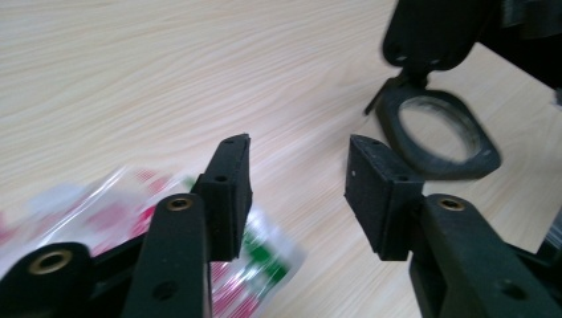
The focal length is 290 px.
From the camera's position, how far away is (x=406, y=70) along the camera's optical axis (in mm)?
219

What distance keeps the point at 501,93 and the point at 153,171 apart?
444mm

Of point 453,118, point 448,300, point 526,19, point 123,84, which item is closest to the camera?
point 448,300

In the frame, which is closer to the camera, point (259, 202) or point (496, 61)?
point (259, 202)

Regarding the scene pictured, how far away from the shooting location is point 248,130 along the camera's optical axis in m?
0.269

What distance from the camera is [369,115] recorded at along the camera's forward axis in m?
0.309

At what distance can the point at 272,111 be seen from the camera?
0.943 ft

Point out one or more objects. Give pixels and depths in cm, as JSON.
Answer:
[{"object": "packet", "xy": [265, 255], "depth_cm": 15.0}, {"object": "open jar", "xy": [438, 133], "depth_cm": 31.7}]

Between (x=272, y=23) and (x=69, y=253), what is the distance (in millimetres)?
381

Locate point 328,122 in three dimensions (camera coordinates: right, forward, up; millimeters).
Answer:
(48, 294, 37)

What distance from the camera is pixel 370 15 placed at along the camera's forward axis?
447mm

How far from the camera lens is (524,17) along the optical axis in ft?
0.594

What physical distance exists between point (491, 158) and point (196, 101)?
243 millimetres

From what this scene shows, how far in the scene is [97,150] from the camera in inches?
8.96

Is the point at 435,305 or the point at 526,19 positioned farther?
the point at 526,19

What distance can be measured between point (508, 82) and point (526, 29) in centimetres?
28.6

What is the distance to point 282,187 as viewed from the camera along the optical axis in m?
0.241

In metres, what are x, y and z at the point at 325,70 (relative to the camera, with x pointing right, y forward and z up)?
(0.053, 0.342, 0.105)
